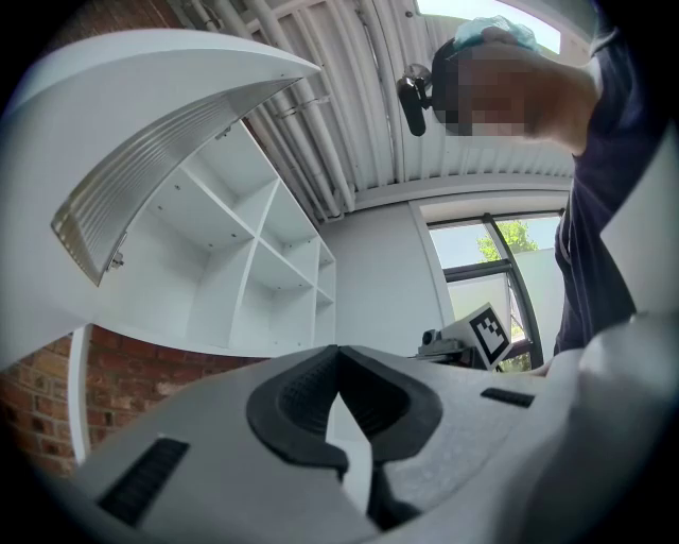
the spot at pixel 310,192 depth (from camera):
133.9 cm
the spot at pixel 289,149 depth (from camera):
100.4 cm
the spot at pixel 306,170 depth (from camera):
119.9 cm
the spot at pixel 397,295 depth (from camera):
124.0 cm
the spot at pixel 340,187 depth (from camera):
129.5 cm
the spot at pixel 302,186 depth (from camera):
134.3 cm
